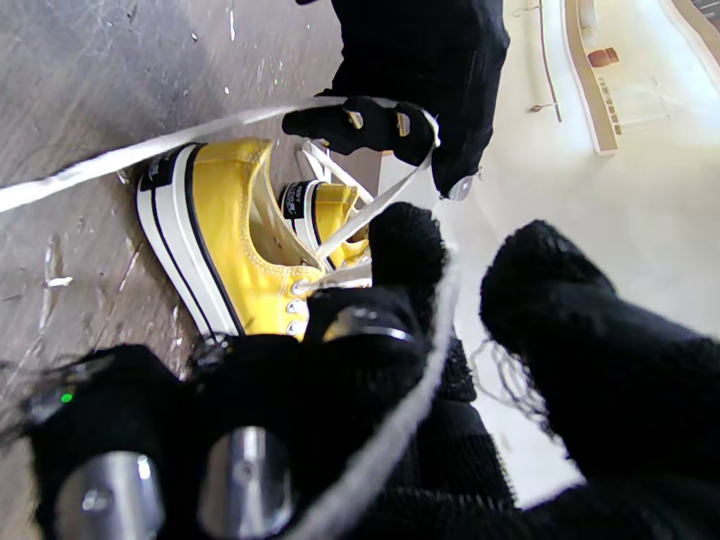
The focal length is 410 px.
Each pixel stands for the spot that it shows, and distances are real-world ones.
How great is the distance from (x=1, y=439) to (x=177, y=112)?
0.622 feet

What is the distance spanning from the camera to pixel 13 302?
0.13 m

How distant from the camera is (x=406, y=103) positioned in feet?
0.80

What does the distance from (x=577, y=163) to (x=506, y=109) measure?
5.97 inches

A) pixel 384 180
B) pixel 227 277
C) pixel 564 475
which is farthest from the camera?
pixel 384 180

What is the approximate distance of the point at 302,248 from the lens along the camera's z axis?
24.1cm

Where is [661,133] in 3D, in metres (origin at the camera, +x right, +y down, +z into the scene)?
(0.443, -0.203, 0.660)

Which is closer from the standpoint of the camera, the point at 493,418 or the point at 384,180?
the point at 493,418

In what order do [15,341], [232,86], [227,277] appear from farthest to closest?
[232,86], [227,277], [15,341]

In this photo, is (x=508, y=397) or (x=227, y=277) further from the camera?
(x=508, y=397)

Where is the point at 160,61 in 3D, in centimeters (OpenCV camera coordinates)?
(-11.4, -11.9, 22.3)

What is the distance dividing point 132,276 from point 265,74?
26.6 centimetres

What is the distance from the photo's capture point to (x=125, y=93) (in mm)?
192

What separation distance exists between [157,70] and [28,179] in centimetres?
11.5

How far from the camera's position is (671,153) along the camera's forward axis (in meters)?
0.64

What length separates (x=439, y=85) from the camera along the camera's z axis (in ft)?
0.77

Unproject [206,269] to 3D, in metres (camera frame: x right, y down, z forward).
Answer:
(-0.079, 0.000, 0.202)

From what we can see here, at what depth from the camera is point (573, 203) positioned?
25.55 inches

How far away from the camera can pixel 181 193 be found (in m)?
0.19

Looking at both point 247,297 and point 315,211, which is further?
point 315,211

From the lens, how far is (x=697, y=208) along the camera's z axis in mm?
601

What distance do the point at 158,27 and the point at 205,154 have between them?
9.4 centimetres
